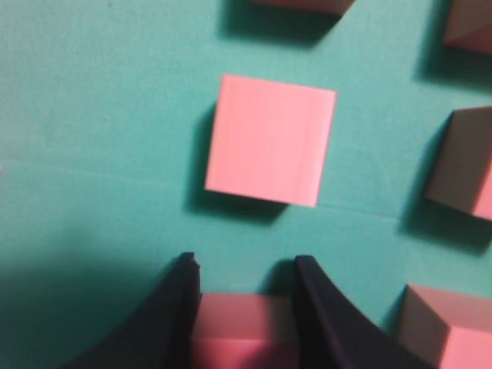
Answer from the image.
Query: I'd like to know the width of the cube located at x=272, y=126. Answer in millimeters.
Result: 30 millimeters
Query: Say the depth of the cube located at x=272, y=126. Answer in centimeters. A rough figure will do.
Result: 10 centimeters
